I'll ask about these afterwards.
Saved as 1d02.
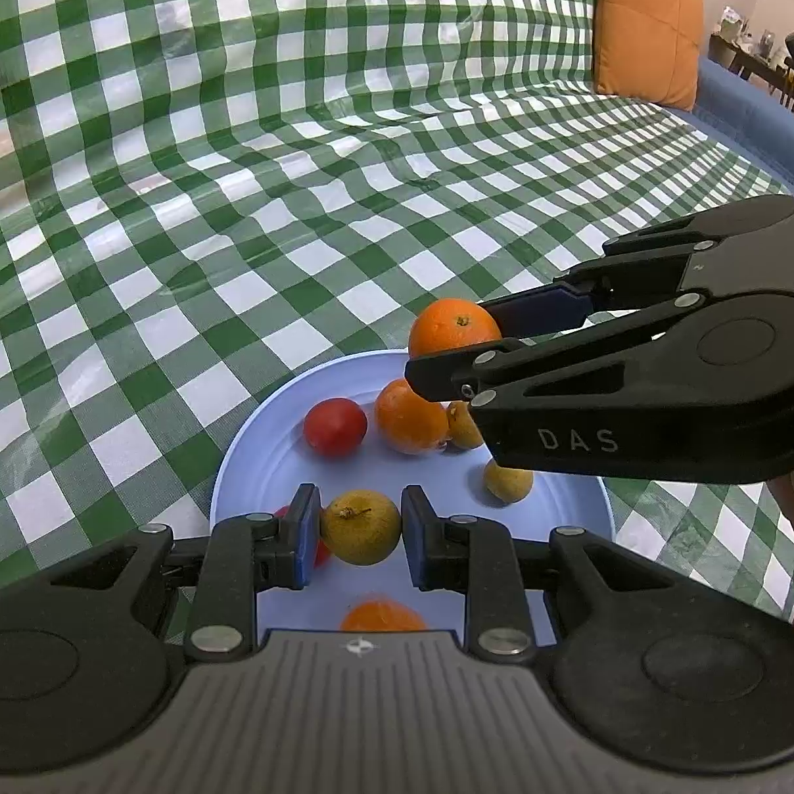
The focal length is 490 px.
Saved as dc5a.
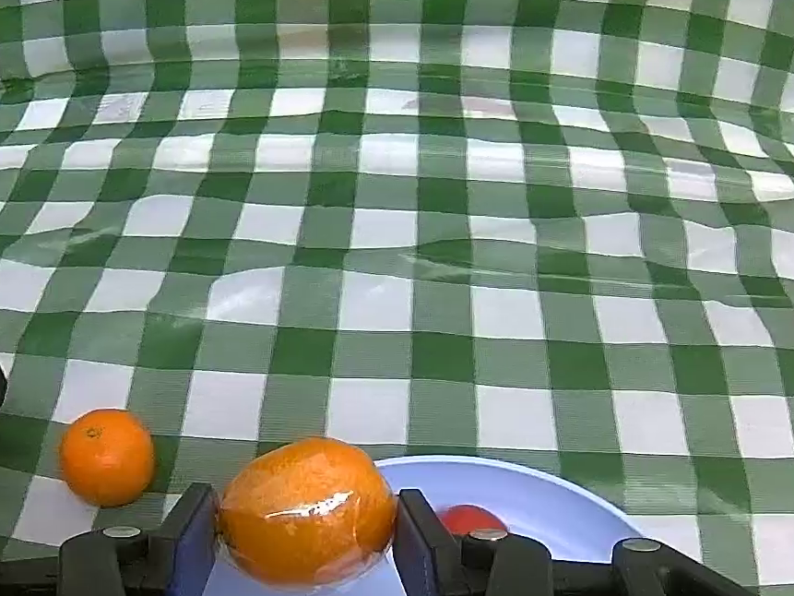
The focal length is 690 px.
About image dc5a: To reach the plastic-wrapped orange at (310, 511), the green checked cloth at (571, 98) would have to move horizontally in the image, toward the left.
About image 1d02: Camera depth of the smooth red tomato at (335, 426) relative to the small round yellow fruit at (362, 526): farther.
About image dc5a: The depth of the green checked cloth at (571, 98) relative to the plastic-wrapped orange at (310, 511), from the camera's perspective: farther.
